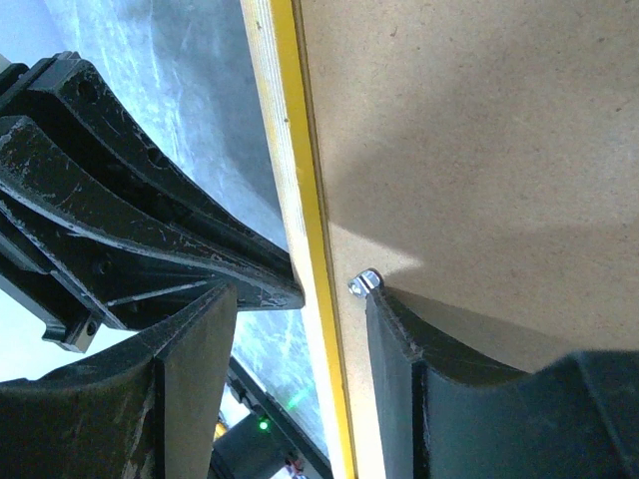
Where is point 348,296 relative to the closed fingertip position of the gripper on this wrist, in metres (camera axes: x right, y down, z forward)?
(0.018, 0.005, 0.024)

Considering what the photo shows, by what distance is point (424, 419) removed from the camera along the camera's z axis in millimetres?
70

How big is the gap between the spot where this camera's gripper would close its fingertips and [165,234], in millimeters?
55

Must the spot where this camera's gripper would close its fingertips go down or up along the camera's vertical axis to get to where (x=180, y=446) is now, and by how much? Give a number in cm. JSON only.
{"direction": "down", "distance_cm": 2.5}

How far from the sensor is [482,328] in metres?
0.121

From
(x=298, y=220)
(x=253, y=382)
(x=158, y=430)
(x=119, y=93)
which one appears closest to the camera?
(x=158, y=430)

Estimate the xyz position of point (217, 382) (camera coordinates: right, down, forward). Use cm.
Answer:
(-2.8, 4.0, 12.0)

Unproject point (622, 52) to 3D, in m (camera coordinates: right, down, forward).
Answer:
(0.047, -0.029, 0.067)

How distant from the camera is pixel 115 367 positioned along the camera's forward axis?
0.245ft

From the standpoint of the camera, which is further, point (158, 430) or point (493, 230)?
point (493, 230)

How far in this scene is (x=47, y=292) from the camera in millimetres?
169

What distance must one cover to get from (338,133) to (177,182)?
75 mm

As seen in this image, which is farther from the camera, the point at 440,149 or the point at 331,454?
the point at 331,454

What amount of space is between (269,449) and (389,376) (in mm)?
366

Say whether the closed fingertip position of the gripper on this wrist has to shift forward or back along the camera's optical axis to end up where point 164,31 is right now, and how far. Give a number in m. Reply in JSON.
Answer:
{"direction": "forward", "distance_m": 0.066}

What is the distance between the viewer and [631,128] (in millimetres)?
70

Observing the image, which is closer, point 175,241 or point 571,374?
point 571,374

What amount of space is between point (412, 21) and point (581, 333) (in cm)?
7.8

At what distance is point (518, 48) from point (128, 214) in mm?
130

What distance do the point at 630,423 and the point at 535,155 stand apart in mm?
65

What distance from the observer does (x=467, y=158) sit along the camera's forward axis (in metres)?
0.097

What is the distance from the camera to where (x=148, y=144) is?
167 millimetres

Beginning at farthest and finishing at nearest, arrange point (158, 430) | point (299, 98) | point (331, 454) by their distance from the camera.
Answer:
point (331, 454) → point (299, 98) → point (158, 430)

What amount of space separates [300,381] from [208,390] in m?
0.228

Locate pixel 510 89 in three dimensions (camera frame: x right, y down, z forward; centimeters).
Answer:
(3.6, -2.9, 8.2)

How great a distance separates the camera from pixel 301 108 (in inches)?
5.05

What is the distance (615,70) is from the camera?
0.224 feet
